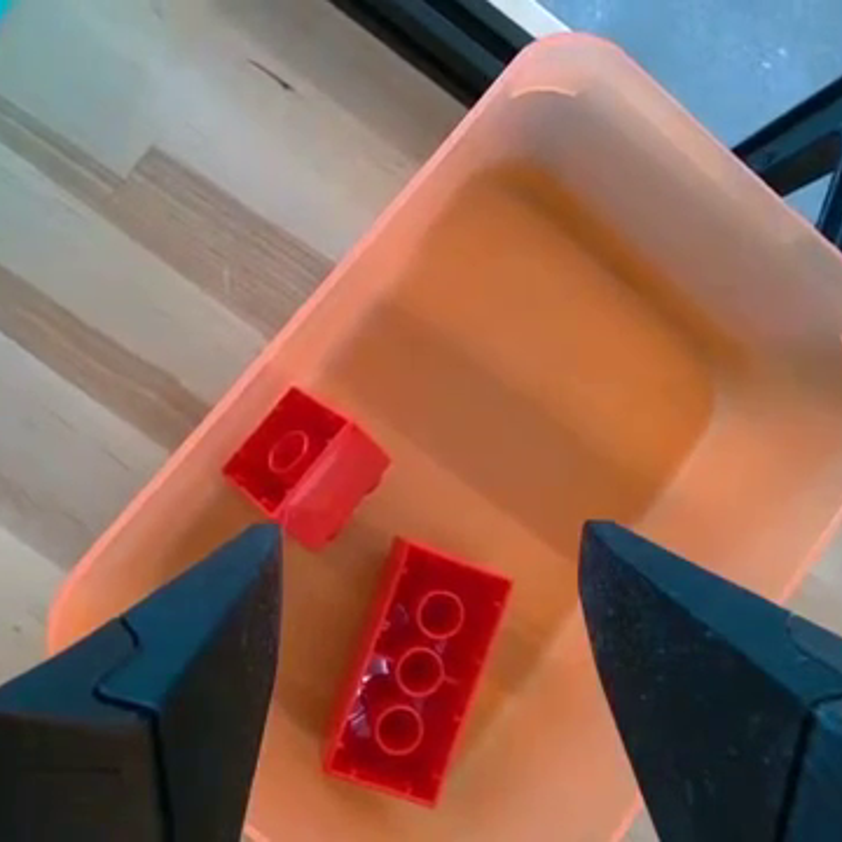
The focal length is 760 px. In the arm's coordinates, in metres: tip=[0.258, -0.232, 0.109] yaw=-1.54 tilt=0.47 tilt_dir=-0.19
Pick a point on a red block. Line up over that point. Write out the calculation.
Red block: at (438, 606)
Going straight down, the gripper lands at: (359, 526)
Gap right in the image: about 0.019 m
Gap up in the image: about -0.022 m
Image right, in the arm's axes = (cos(yaw), sin(yaw)) = (cos(-1.54), sin(-1.54)) = (0.031, -1.000)
Image up, in the arm's axes = (-sin(yaw), cos(yaw)) = (1.000, 0.031)
Move = gap right * image right + gap up * image up = 0.019 * (0.031, -1.000) + (-0.022) * (1.000, 0.031) = (-0.021, -0.020) m
Goal = tip + move = (0.258, -0.232) + (-0.021, -0.020) = (0.237, -0.252) m
Length of the move = sqrt((-0.021)^2 + (-0.020)^2) = 0.029 m
Already lined up (within 0.02 m)? 0.029 >= 0.02, so no
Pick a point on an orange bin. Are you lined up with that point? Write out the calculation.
Orange bin: at (604, 347)
Going straight down, the gripper lands at: (359, 526)
Gap right in the image: about 0.078 m
Gap up in the image: about 0.056 m
Image right, in the arm's axes = (cos(yaw), sin(yaw)) = (cos(-1.54), sin(-1.54)) = (0.031, -1.000)
Image up, in the arm's axes = (-sin(yaw), cos(yaw)) = (1.000, 0.031)
Move = gap right * image right + gap up * image up = 0.078 * (0.031, -1.000) + 0.056 * (1.000, 0.031) = (0.058, -0.076) m
Goal = tip + move = (0.258, -0.232) + (0.058, -0.076) = (0.316, -0.308) m
Length of the move = sqrt(0.058^2 + (-0.076)^2) = 0.096 m
Lined up (within 0.02 m)? 0.096 >= 0.02, so no
